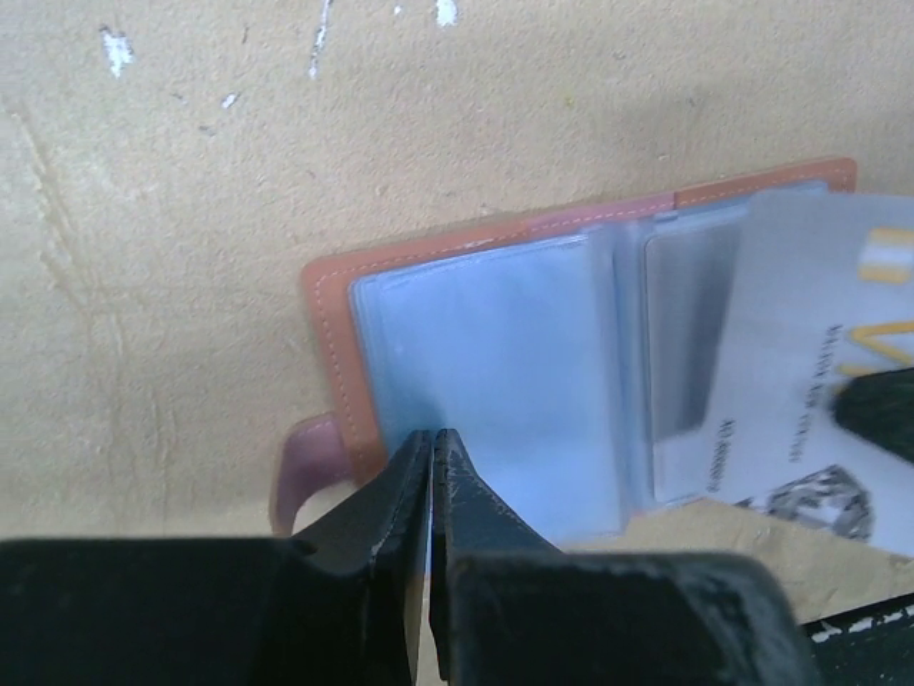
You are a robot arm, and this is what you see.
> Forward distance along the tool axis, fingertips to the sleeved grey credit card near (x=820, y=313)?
0.005 m
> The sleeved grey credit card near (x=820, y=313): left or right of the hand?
right
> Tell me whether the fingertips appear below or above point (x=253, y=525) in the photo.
above
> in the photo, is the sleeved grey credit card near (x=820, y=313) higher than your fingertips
yes
